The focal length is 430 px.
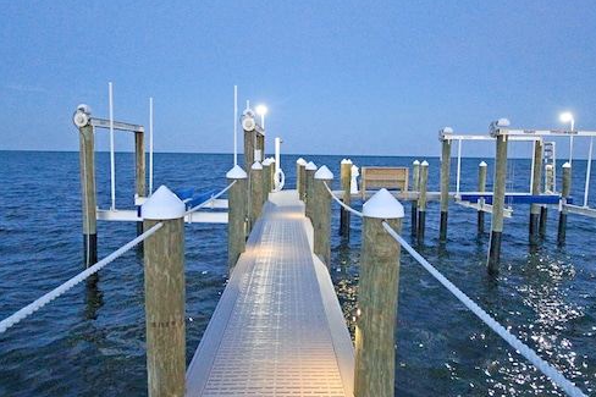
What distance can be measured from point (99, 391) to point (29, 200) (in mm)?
27211

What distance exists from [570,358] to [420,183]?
9.23m

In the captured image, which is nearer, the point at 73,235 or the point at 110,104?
the point at 110,104

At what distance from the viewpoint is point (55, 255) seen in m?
14.1

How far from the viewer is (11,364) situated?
6.91 m

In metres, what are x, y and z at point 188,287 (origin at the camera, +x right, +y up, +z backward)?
(-2.79, -2.27, -11.00)

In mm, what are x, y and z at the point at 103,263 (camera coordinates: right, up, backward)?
(-1341, -446, -2961)

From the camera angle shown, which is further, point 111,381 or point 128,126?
point 128,126

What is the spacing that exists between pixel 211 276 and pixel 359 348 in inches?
354

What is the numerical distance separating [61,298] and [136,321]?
8.56ft

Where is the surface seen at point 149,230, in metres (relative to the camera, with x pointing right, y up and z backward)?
(-1.13, -0.24, -3.26)

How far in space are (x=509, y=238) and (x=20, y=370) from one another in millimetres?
17673

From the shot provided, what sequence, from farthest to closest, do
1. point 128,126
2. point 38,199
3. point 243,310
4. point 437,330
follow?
point 38,199 > point 128,126 > point 437,330 > point 243,310

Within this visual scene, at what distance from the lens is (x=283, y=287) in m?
6.61

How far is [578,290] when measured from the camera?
38.0 feet

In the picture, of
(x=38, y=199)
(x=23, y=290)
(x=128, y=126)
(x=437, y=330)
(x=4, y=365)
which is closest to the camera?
(x=4, y=365)

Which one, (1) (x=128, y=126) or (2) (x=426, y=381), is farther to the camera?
(1) (x=128, y=126)

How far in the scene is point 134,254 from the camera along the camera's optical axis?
554 inches

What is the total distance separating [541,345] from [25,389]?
343 inches

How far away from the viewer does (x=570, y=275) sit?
12915 mm

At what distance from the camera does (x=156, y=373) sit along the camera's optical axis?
11.4 feet

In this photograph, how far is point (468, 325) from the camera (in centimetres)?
881

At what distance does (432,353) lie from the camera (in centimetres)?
750
